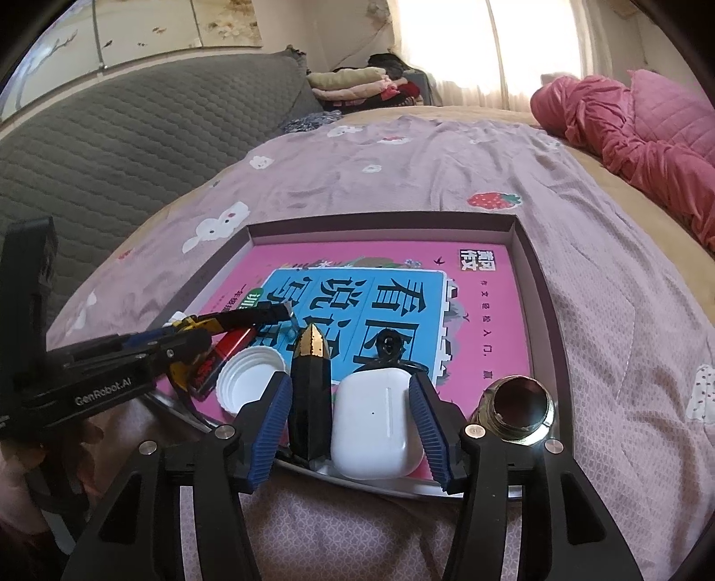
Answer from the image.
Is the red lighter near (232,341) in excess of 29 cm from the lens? no
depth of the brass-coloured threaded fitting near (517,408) 9.2 cm
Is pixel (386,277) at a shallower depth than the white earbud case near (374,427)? no
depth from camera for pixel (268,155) 70.6 cm
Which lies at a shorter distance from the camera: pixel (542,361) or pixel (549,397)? pixel (549,397)
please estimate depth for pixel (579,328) 14.4 cm
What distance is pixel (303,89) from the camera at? 127.8 cm
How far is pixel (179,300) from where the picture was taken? 23.2 cm
